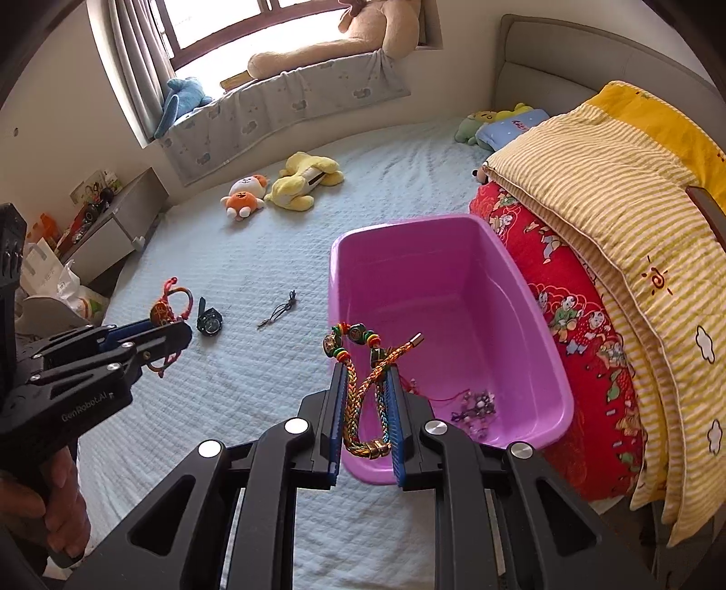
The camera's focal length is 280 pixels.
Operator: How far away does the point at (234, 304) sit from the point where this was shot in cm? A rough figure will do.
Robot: 65 cm
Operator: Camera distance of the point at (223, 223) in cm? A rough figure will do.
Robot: 88 cm
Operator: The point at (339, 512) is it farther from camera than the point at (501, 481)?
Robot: yes
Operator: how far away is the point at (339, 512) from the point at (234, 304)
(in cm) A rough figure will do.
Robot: 53 cm
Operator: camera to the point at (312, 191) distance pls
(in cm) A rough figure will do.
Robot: 88 cm
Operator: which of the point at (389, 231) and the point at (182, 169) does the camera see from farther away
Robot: the point at (182, 169)
